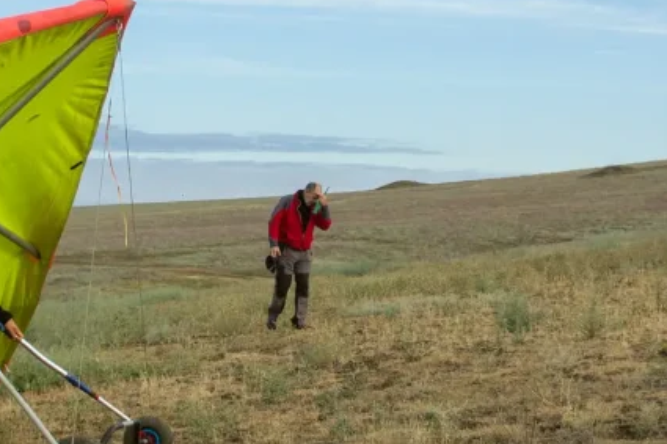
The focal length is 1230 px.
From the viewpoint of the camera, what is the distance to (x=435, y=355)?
13291mm

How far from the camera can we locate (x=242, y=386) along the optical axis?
1238cm

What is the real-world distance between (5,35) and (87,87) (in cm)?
247

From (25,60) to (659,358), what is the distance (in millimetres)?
6851

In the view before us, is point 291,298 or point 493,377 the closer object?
point 493,377

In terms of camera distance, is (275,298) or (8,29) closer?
(8,29)

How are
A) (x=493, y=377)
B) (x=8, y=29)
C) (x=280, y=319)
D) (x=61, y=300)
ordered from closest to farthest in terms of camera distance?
(x=8, y=29) → (x=493, y=377) → (x=280, y=319) → (x=61, y=300)

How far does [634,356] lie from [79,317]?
964 centimetres

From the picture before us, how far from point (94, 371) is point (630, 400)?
249 inches

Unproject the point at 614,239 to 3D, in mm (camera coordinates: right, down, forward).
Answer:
(6867, 416, 30116)

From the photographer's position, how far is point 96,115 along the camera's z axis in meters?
10.5

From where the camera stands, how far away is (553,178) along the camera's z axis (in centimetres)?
7055

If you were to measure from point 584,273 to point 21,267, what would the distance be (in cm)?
1080

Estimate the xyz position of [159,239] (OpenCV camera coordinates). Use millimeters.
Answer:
(-6261, 612, 44226)

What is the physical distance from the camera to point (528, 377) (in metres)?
11.7

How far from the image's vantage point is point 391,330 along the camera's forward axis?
1528 centimetres

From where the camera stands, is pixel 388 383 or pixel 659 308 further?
pixel 659 308

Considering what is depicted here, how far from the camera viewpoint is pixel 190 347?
1524cm

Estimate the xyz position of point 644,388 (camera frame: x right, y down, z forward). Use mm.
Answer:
(2704, 1444, 10784)

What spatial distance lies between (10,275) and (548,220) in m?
31.0

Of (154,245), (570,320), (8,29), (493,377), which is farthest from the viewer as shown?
(154,245)

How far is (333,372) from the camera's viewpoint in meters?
13.0

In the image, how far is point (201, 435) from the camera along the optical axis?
10481 mm
